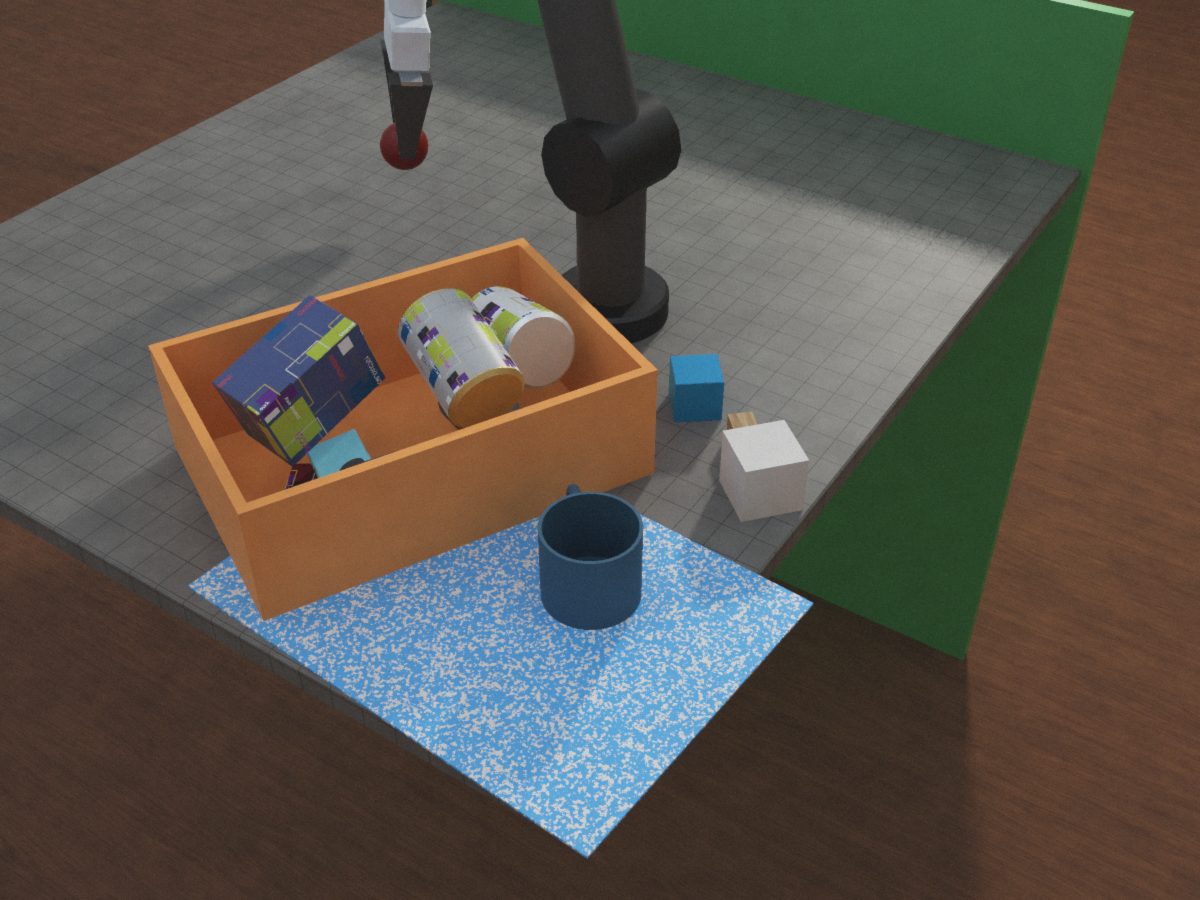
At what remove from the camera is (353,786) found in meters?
2.11

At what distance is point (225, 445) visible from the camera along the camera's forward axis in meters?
1.27

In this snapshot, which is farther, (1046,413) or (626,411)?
(1046,413)

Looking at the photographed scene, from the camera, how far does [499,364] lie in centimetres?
113.2

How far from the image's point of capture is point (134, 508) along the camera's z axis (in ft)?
3.98

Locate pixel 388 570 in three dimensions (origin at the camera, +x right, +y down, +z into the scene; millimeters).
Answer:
(-182, 104, 1141)

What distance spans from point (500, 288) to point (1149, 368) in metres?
2.14

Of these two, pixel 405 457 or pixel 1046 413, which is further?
pixel 1046 413

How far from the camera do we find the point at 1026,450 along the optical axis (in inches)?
108.06

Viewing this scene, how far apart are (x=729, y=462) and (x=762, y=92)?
86.9cm

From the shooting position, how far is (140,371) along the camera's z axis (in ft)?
4.51

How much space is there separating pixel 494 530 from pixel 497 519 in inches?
0.48

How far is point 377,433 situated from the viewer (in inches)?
50.66

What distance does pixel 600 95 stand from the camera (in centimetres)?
126.7

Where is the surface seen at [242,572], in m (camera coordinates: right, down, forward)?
(-0.302, 0.104, 1.122)

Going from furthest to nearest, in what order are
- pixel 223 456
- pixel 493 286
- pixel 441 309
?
1. pixel 493 286
2. pixel 223 456
3. pixel 441 309

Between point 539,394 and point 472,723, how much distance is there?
0.41 m
